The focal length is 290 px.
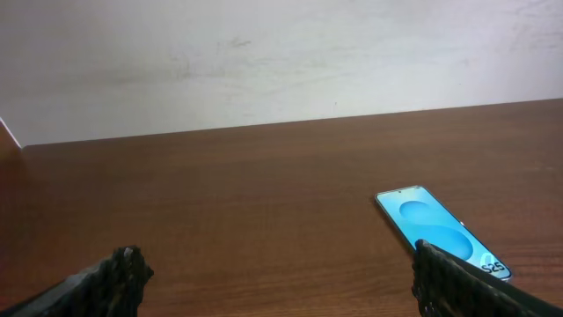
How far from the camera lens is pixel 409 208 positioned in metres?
0.351

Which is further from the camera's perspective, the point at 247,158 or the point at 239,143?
the point at 239,143

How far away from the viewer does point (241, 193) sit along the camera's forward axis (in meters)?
0.420

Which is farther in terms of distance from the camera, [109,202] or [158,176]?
[158,176]

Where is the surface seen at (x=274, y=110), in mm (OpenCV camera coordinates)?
(-16, -104, 614)

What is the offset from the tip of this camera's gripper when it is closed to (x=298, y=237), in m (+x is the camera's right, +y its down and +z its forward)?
(0.020, 0.058, 0.241)

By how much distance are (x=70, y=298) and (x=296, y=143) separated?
1.600ft

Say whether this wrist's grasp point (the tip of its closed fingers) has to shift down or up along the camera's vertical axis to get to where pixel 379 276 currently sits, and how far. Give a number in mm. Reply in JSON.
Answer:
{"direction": "down", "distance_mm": 82}

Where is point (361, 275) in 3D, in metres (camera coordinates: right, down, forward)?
(0.079, 0.116, 0.284)

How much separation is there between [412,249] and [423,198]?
0.282 ft

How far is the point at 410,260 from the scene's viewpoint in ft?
0.967

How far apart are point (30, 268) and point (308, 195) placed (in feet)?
1.129

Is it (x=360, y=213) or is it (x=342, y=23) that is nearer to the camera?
(x=360, y=213)

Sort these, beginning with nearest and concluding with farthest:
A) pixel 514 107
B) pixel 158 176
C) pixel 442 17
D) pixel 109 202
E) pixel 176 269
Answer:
1. pixel 176 269
2. pixel 109 202
3. pixel 158 176
4. pixel 442 17
5. pixel 514 107

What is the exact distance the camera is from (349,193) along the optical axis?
0.399 meters

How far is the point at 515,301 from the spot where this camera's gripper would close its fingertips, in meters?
0.062

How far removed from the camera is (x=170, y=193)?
0.435 metres

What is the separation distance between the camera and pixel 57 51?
54.2 cm

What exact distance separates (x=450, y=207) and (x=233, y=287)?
0.917ft

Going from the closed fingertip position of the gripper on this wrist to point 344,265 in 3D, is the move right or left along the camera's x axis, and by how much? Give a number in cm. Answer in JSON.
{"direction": "right", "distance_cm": 6.5}

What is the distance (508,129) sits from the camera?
518mm

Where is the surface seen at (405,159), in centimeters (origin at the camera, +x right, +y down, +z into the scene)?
(20.0, 0.2, 46.2)

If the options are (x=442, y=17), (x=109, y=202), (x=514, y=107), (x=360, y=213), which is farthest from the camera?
(x=514, y=107)

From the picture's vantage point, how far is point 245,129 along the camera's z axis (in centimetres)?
61.2

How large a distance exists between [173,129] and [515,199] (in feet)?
2.006

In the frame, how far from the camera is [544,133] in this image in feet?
1.632

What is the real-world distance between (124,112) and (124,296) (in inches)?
24.18
